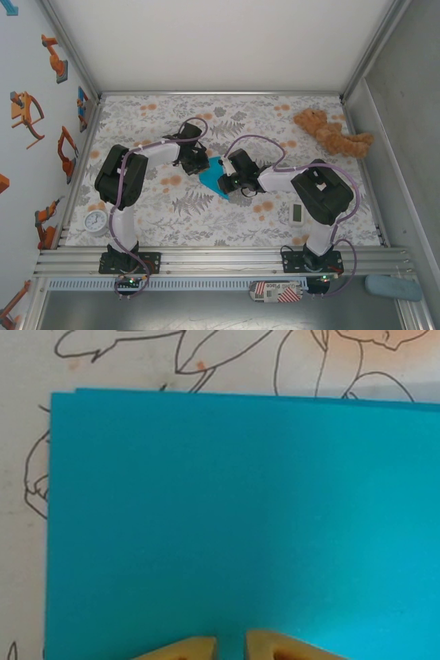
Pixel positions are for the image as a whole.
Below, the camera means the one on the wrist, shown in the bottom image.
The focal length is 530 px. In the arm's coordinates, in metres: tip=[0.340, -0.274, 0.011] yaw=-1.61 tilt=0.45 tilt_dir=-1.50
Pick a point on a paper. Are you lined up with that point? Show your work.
Paper: at (306, 528)
Going straight down, the gripper lands at: (225, 651)
Error right in the picture: about 0.013 m
Error up in the picture: about 0.025 m
Picture right, in the arm's axes = (cos(yaw), sin(yaw)) = (cos(-1.61), sin(-1.61)) = (-0.039, -0.999)
Picture up, in the arm's axes = (-sin(yaw), cos(yaw)) = (0.999, -0.039)
Move = error right * picture right + error up * picture up = 0.013 * (-0.039, -0.999) + 0.025 * (0.999, -0.039) = (0.024, -0.014) m
Target = tip + move = (0.340, -0.274) + (0.024, -0.014) = (0.364, -0.288) m
Distance to move = sqrt(0.024^2 + (-0.014)^2) = 0.028 m
Lined up (within 0.02 m)? 0.028 >= 0.02, so no
